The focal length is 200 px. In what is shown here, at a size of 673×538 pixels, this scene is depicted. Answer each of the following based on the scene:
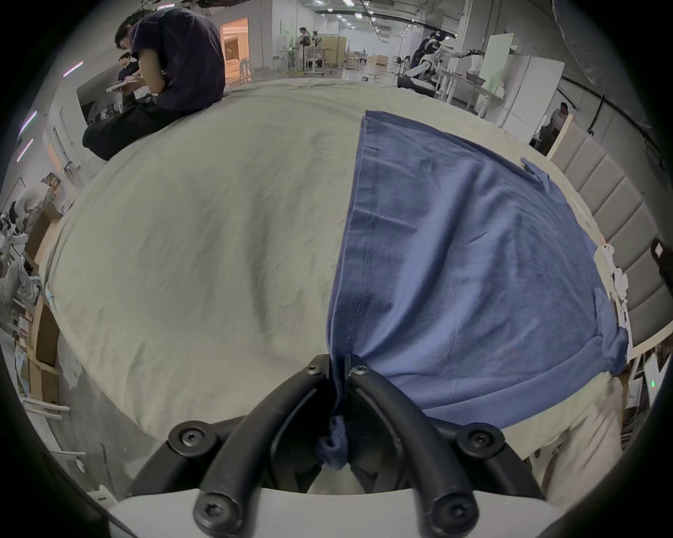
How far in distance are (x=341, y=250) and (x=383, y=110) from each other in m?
0.421

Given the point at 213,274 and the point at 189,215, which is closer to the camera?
the point at 213,274

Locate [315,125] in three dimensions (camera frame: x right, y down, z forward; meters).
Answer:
(-0.034, -0.234, 0.269)

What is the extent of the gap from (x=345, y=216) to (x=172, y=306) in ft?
0.513

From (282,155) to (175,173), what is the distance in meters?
0.160

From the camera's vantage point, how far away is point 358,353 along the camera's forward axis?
0.365ft

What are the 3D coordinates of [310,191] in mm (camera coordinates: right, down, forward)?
(-25, -74, 179)

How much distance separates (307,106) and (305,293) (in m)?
0.426

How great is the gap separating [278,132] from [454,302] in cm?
31.8

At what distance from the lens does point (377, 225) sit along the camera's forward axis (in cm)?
15.8

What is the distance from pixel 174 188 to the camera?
18.0 centimetres

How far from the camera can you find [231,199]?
0.554ft

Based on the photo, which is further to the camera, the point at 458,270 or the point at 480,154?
the point at 480,154

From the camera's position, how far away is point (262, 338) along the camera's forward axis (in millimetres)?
113

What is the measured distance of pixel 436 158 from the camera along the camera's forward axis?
0.238 m

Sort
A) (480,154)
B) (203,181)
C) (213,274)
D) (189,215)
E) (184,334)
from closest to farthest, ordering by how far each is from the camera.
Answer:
(184,334)
(213,274)
(189,215)
(203,181)
(480,154)

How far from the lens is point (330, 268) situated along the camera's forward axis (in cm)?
13.9

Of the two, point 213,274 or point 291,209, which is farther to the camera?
point 291,209

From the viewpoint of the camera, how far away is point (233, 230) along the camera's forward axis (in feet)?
0.494

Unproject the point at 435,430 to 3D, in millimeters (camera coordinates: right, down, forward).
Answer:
(33, 53, 47)

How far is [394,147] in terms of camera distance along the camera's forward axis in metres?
0.236

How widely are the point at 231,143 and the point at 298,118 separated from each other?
131 mm

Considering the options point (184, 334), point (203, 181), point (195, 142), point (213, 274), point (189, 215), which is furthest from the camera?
point (195, 142)
